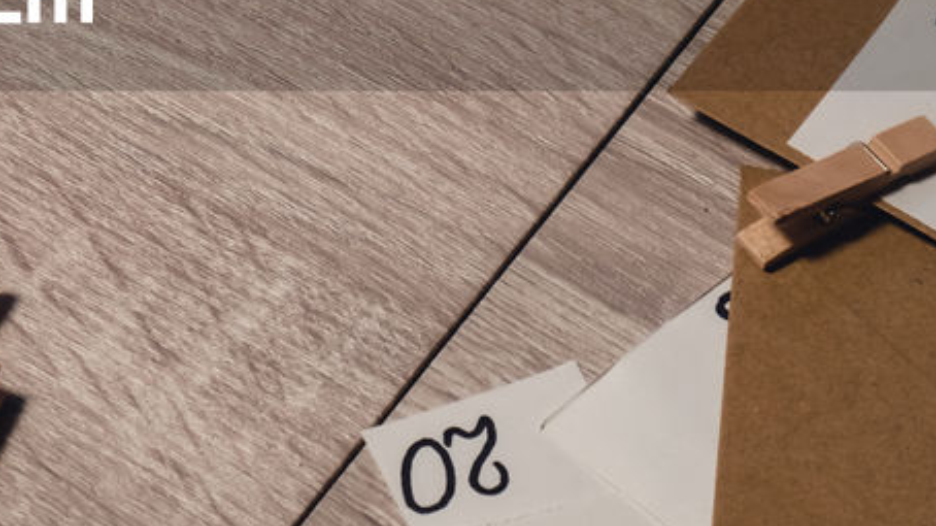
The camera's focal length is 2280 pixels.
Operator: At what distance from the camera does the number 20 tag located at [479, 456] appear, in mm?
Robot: I'd say 321 millimeters.
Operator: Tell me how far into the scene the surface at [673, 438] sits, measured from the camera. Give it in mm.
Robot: 321 millimeters from the camera.
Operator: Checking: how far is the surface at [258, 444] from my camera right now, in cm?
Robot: Looks like 32.1 centimeters.
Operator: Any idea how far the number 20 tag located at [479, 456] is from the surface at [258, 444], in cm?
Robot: It comes to 3.1 centimeters.
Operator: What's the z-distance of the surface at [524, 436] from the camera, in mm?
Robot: Close to 323 millimeters.
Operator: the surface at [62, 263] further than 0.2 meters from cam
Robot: yep
